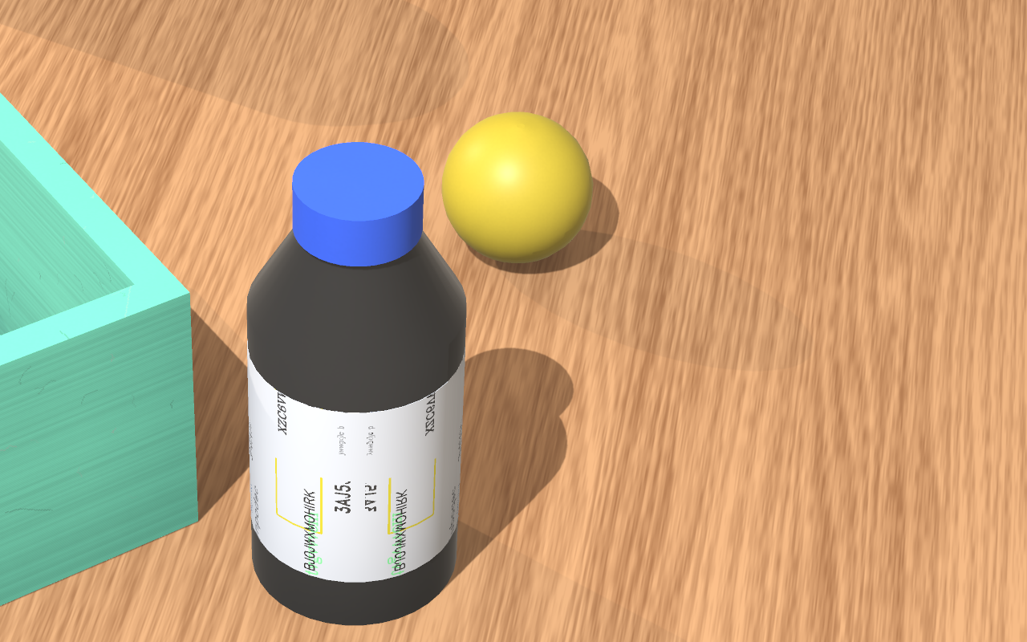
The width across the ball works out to 4 centimetres.
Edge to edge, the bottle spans 5 centimetres.
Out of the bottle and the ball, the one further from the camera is the ball.
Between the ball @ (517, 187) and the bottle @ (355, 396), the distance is 15 centimetres.
